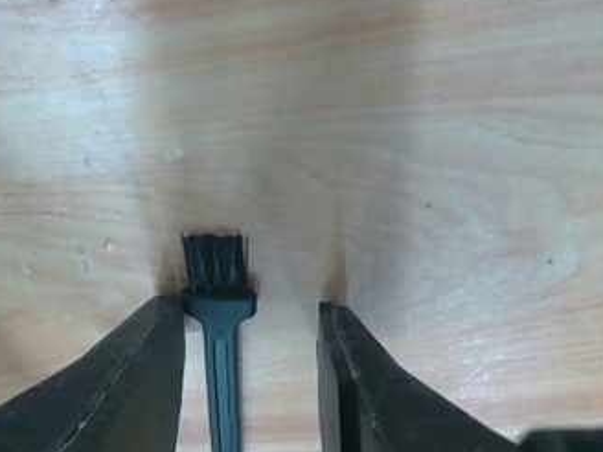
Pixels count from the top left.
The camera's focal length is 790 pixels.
(1) Estimate depth: the spot at [524, 342]. [millimeters]
Solution: 154
(2) How far off is the spot at [432, 103] from whoever took this picture, in millimeters?
Solution: 121
(3) Along the optical axis, what's the offset from the spot at [98, 147] to the spot at [506, 392], in millimeters?
Solution: 37
(4) Along the viewing direction, how far away is the spot at [52, 344], in millimeters?
Solution: 156
(5) Quick check: how far is the spot at [98, 147] from the spot at [524, 342], in millimeters?
Solution: 88
(6) Please report the distance between the lens and the spot at [580, 327]. [millimeters]
Solution: 151
(7) Find the depth of the spot at [469, 344]. [millimeters]
Solution: 154
